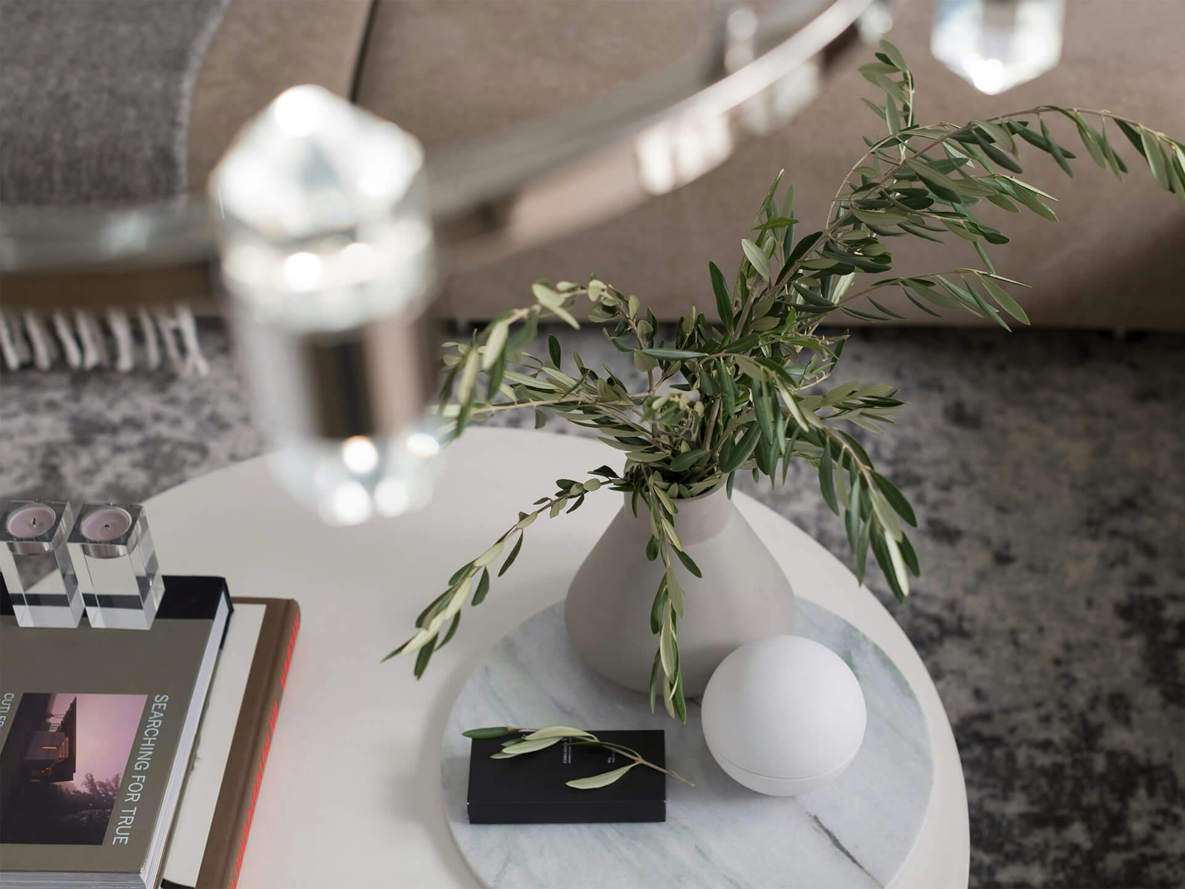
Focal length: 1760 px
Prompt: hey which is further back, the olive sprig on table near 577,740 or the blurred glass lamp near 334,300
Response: olive sprig on table

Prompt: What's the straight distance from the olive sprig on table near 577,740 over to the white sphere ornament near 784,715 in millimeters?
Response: 148

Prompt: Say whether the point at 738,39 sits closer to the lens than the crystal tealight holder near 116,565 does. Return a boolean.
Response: true

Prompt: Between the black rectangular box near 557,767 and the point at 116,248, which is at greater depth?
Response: black rectangular box near 557,767

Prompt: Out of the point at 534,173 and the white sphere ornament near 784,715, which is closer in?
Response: point at 534,173

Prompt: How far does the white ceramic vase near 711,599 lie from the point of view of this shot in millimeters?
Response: 1107

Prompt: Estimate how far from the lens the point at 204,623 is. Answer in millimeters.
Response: 1187

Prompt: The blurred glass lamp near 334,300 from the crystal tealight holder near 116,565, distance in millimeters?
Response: 653

